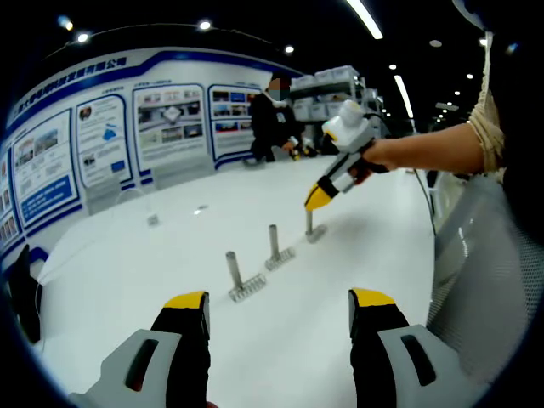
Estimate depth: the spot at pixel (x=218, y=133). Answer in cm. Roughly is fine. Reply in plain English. The distance from the camera to the spot at pixel (x=218, y=133) is 224 centimeters.
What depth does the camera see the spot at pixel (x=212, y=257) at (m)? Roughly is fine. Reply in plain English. Looking through the camera, the spot at pixel (x=212, y=257) is about 0.29 meters away.
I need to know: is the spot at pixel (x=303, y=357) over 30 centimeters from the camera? nope
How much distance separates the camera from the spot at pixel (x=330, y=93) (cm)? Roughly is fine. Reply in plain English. The camera sees the spot at pixel (x=330, y=93) at a depth of 246 centimeters.
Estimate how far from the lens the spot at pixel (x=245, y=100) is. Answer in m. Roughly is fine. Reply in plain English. The spot at pixel (x=245, y=100) sits 2.37 meters from the camera.
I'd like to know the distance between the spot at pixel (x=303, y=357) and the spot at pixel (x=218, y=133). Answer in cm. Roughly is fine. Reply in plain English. Measured in 3D, the distance from the spot at pixel (x=303, y=357) to the spot at pixel (x=218, y=133) is 255 centimeters.
